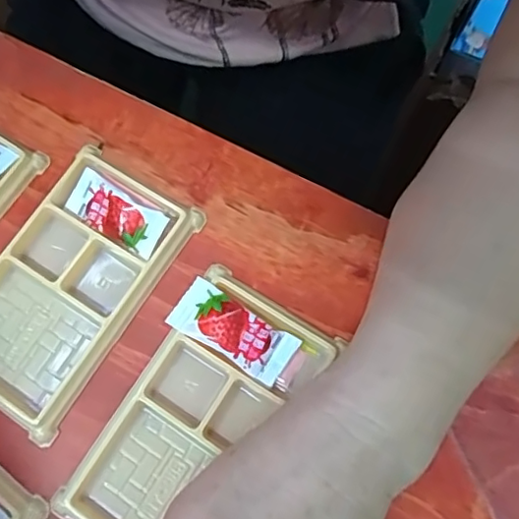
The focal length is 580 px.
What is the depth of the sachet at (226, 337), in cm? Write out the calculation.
Edge pixels: (179, 300), (286, 369)
Real span ≈ 6.2 cm
Span in the image = √((286 − 179)² + (369 − 300)²) = 127 px
Distance = focal length × real span / span in the image = 580 × 6.2 / 127 = 28.3 cm
